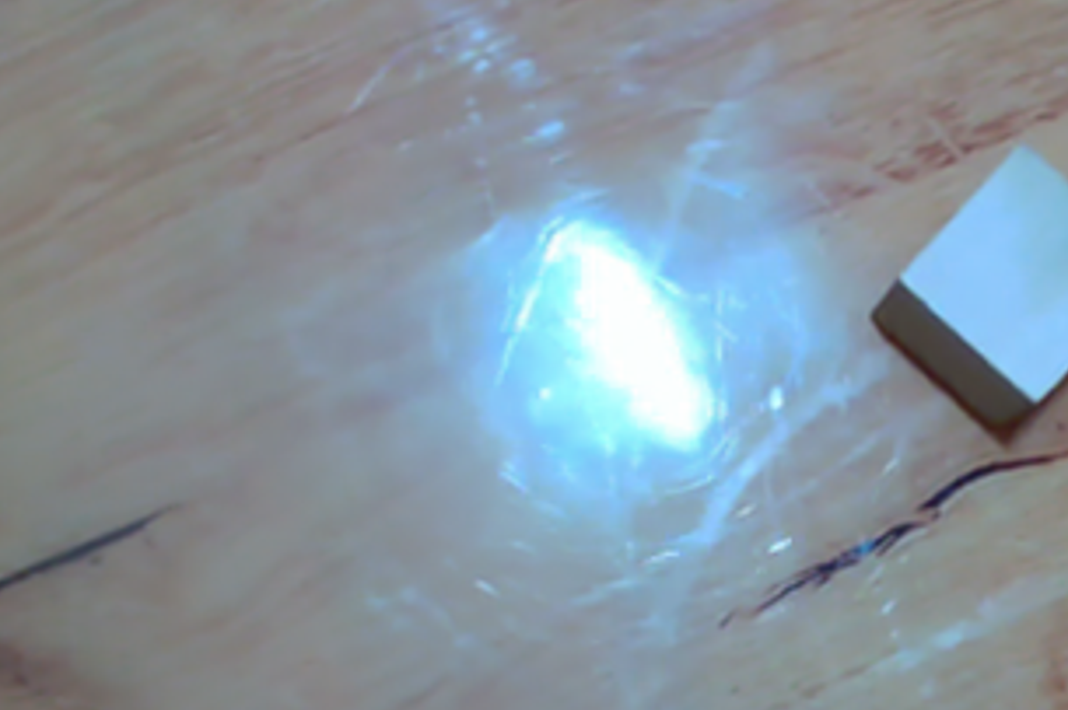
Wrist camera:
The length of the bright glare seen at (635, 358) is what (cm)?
5 cm
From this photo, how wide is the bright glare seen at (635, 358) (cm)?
2 cm
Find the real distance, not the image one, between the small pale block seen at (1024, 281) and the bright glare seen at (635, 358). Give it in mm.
69 mm
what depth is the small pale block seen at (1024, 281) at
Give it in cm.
25 cm
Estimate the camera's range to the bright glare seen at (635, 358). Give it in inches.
11 in
